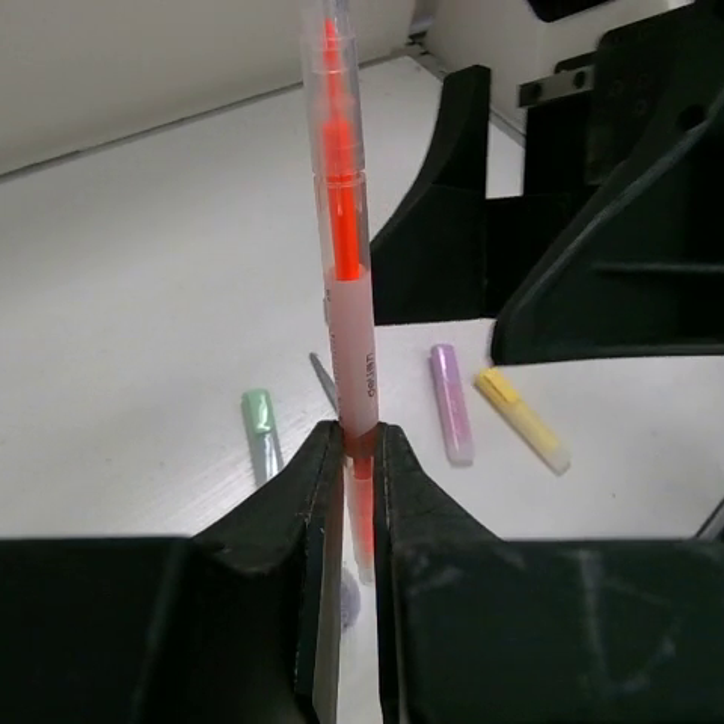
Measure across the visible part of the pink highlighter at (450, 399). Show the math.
Physical span: about 11.9 cm
Edge pixels: (441, 344), (462, 465)
Apparent span = sqrt((462 - 441)^2 + (465 - 344)^2) = 123 px
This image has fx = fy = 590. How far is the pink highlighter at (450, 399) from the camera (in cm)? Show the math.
Distance = focal length * physical span / apparent span = 590 * 11.9 / 123 = 57.1 cm
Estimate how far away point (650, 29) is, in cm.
18.7
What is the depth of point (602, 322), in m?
0.15
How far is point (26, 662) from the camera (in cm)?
3.1
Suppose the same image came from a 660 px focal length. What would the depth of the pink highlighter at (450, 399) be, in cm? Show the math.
Distance = focal length * physical span / apparent span = 660 * 11.9 / 123 = 63.9 cm
